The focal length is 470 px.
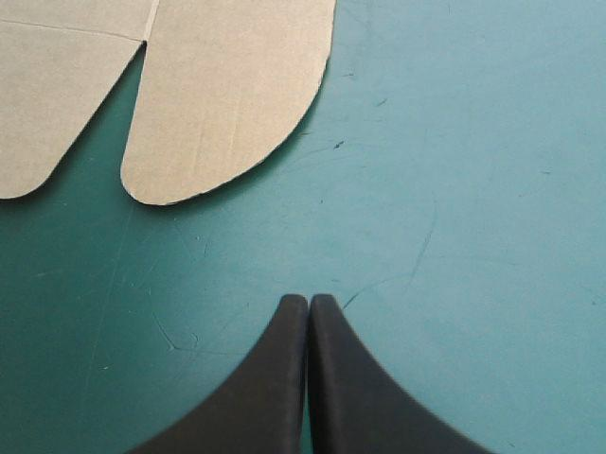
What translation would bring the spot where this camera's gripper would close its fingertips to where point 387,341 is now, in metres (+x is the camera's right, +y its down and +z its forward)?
(0.035, 0.026, 0.077)

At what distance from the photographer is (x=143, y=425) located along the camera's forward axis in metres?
0.188

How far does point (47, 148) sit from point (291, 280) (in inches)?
5.18

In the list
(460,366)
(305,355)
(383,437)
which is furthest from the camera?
(460,366)

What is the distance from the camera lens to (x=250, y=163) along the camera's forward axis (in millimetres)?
224

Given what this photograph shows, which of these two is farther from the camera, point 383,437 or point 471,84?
point 471,84

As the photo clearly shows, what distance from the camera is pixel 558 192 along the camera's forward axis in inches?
8.65

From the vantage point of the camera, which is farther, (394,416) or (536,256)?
(536,256)

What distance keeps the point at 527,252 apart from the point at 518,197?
0.026 metres

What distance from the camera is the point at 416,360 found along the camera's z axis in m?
0.197

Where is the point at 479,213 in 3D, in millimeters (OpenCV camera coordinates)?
(82, 4, 217)

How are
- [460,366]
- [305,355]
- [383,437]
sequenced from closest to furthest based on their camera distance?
1. [383,437]
2. [305,355]
3. [460,366]

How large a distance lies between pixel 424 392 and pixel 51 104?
0.712ft

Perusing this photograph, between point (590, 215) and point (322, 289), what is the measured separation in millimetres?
128

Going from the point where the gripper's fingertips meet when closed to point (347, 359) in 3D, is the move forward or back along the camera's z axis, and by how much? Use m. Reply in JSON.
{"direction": "back", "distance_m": 0.036}

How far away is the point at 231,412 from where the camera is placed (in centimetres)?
6.9

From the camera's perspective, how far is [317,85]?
23.6 cm

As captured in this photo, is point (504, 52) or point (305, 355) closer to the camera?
point (305, 355)

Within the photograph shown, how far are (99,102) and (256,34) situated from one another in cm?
8.6

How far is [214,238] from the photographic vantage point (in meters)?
0.211

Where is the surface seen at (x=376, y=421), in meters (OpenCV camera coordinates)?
(0.011, 0.031, 0.067)

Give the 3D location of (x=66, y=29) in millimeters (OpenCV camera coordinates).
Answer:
(-122, -91, 245)

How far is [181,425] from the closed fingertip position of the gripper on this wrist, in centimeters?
6.0

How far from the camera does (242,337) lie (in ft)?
0.653

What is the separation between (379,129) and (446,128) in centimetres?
3.3

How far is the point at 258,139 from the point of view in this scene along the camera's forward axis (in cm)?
22.9

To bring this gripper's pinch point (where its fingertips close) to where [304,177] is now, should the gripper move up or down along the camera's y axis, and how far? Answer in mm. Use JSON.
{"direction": "up", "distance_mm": 45}
